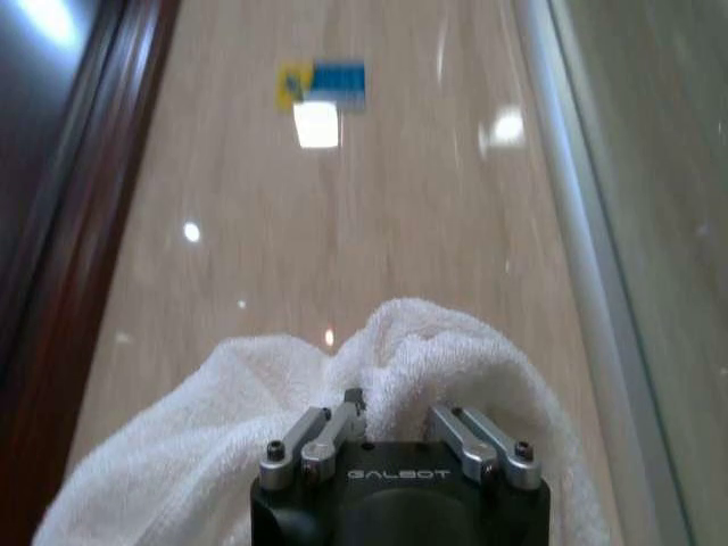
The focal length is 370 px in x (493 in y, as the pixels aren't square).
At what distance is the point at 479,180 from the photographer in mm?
340

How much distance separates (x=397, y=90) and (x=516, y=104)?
0.120 metres

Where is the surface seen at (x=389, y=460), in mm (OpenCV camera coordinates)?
(8, 50, 134)

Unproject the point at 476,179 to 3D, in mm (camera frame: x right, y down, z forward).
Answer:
(100, -68, 341)

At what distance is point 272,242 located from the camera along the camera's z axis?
0.322 meters

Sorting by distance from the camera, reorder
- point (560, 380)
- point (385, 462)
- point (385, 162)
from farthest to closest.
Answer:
point (385, 162) → point (560, 380) → point (385, 462)

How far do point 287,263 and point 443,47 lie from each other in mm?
247

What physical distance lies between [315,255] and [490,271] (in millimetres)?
149

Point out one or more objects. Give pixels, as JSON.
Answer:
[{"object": "bunched towel", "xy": [375, 364]}]

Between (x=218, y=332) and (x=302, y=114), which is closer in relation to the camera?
(x=218, y=332)

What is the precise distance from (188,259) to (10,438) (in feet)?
0.482

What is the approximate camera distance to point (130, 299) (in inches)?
12.00

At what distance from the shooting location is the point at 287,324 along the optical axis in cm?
29.8

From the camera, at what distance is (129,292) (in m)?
0.307

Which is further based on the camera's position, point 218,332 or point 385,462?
point 218,332

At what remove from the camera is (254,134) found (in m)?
0.362

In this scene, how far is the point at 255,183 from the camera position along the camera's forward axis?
0.343 m

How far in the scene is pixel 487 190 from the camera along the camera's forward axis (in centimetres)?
33.7
